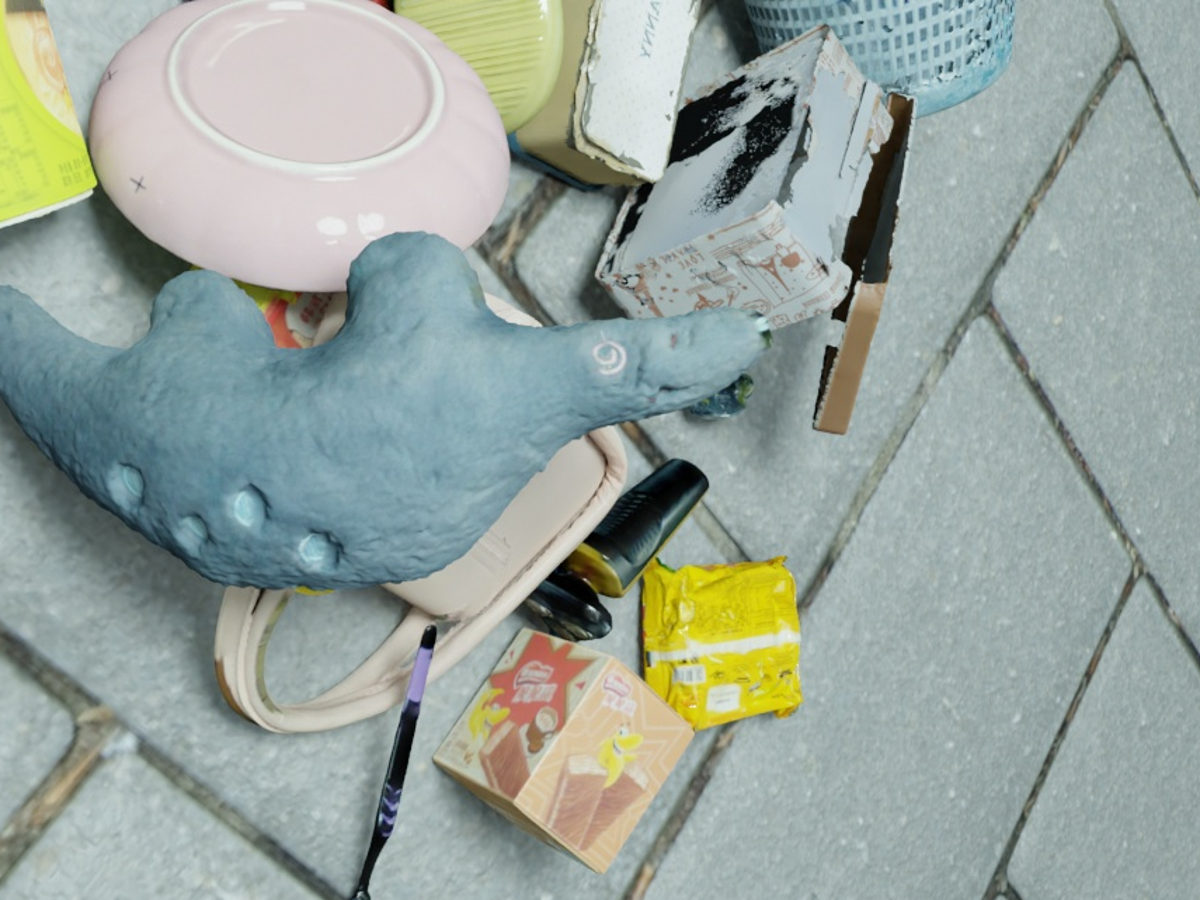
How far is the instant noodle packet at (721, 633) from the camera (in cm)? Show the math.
Endpoints: (721, 564), (721, 724)
True span ≈ 10.3 cm
Apparent span = 724 - 564 = 160 px
Focal length ≈ 1290 px
Distance from the camera = focal length × true span / apparent span = 1290 × 10.3 / 160 = 83.0 cm
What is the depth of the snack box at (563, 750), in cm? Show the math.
Endpoints: (482, 683), (653, 800)
True span ≈ 11.5 cm
Apparent span = √((653 - 482)² + (800 - 683)²) = 207 px
Distance from the camera = focal length × true span / apparent span = 1290 × 11.5 / 207 = 71.7 cm
